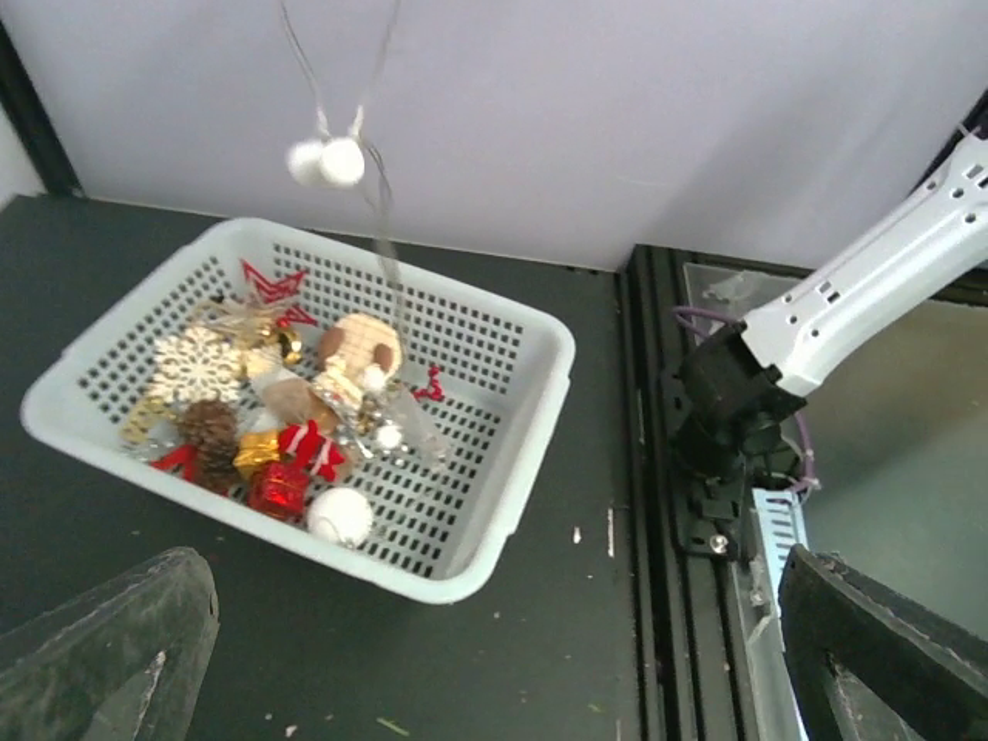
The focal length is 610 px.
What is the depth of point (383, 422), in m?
0.551
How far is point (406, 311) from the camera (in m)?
0.560
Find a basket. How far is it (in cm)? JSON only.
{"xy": [502, 354], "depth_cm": 55.4}
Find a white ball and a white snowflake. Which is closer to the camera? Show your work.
White ball: at (341, 513), depth: about 44.7 cm
White snowflake: at (196, 362), depth: about 52.6 cm
Comparison: 44.7 < 52.6
Closer to the camera: white ball
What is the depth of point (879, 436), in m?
0.618
